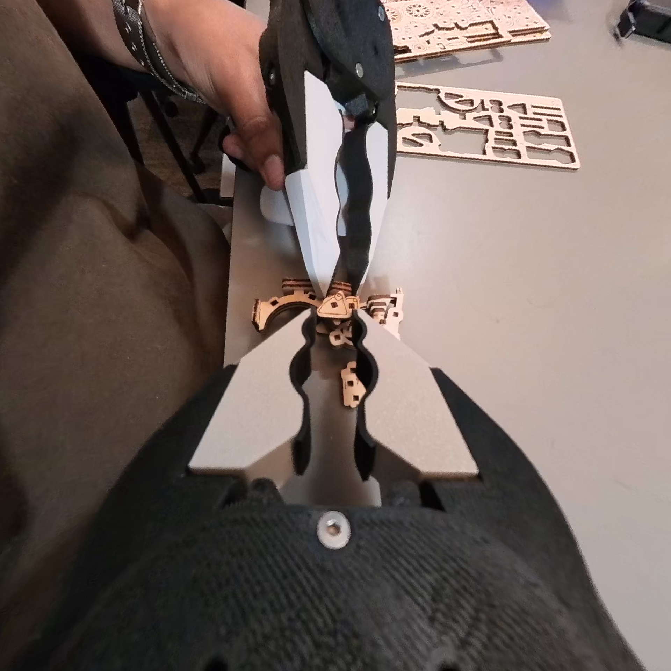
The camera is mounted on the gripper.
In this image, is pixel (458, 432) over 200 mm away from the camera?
no
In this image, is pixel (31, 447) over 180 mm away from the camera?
no
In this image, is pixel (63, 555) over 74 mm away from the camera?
yes
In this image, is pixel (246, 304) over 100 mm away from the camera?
yes
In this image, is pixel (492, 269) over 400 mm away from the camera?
no
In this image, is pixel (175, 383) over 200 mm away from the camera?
no
